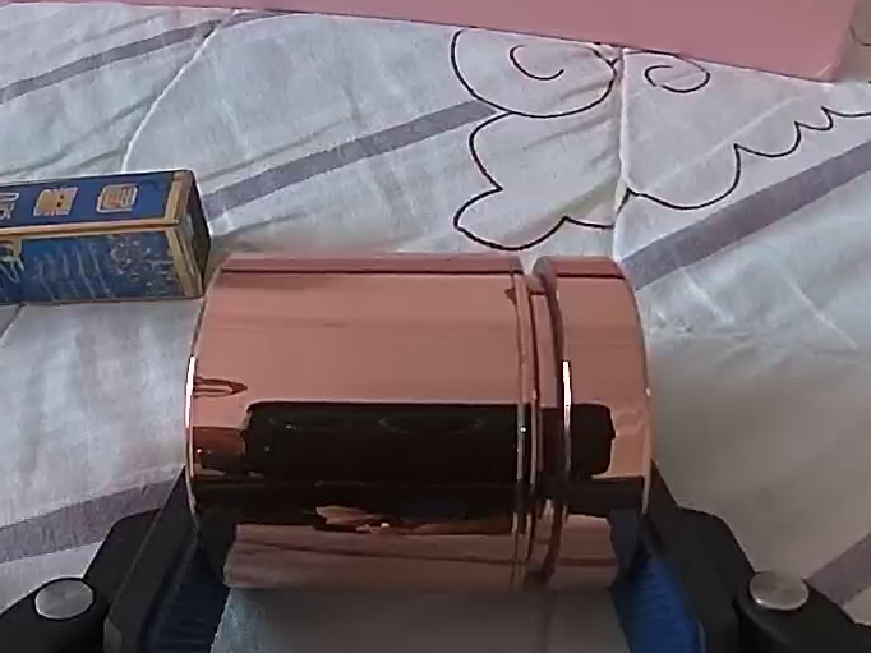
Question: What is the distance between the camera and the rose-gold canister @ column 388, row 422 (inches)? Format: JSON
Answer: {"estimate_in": 3.4}

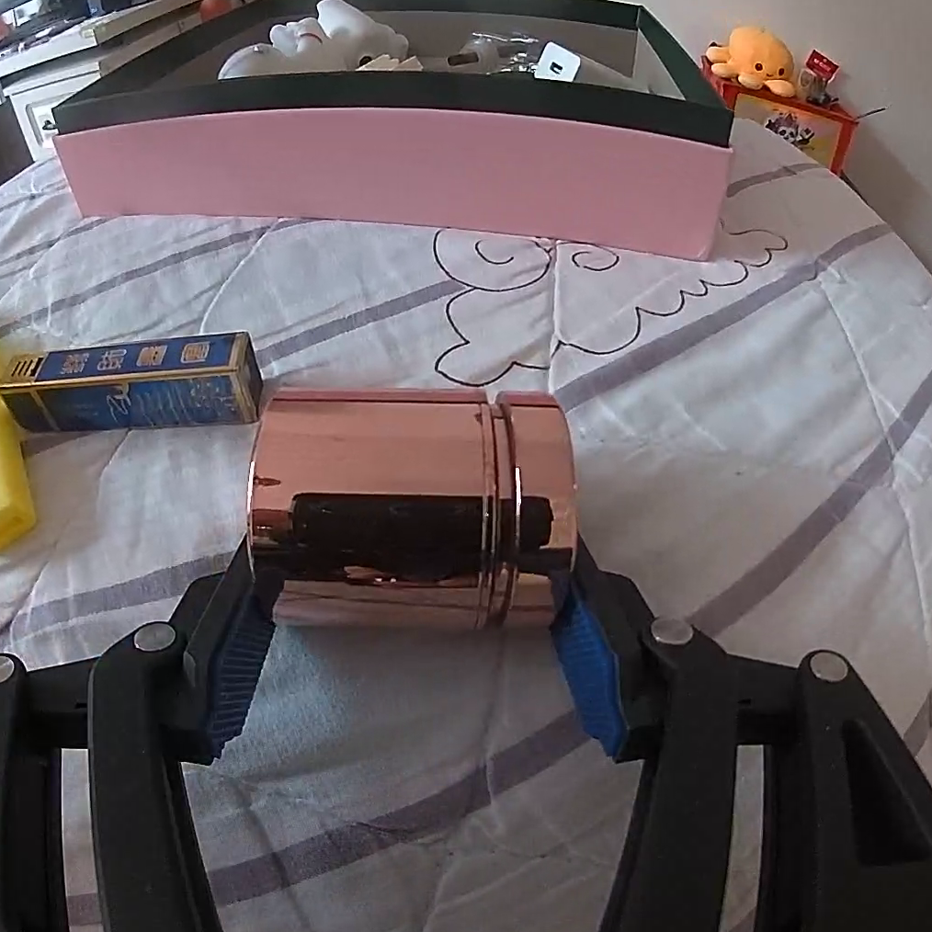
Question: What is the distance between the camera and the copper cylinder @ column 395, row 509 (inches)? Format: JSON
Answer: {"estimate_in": 3.4}

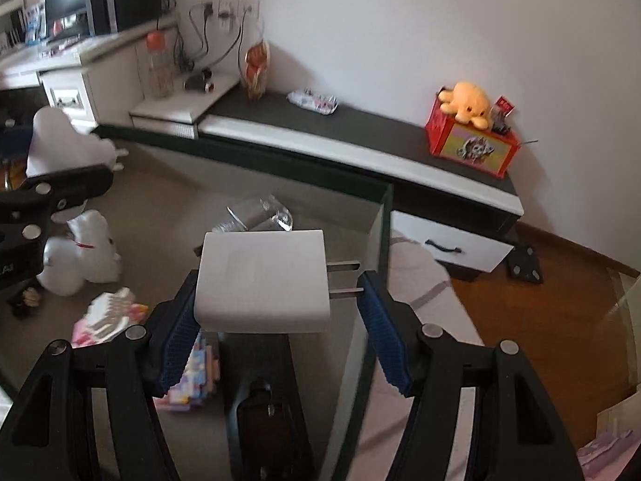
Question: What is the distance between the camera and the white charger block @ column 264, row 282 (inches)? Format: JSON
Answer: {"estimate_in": 4.0}

